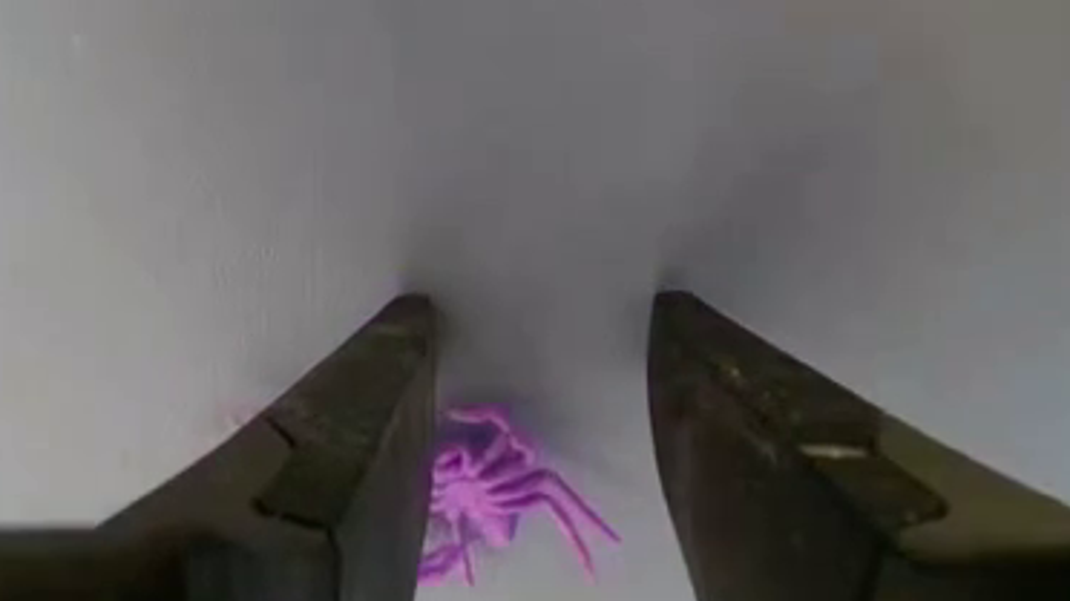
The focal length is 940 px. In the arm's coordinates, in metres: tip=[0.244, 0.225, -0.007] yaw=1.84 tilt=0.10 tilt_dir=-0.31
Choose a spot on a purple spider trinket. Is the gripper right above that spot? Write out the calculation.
Purple spider trinket: pixel (493, 490)
Where the gripper would land: (546, 342)
Offset right in the image: about -0.005 m
Offset up in the image: about -0.016 m
Image right, in the arm's axes = (cos(yaw), sin(yaw)) = (cos(1.84), sin(1.84)) = (-0.266, 0.964)
Image up, in the arm's axes = (-sin(yaw), cos(yaw)) = (-0.964, -0.266)
Move = offset right * image right + offset up * image up = -0.005 * (-0.266, 0.964) + (-0.016) * (-0.964, -0.266) = (0.017, -0.001) m
Target = tip + move = (0.244, 0.225) + (0.017, -0.001) = (0.261, 0.224) m
Length of the move = sqrt(0.017^2 + (-0.001)^2) = 0.017 m
Lined up (within 0.02 m)? 0.017 < 0.02, so yes
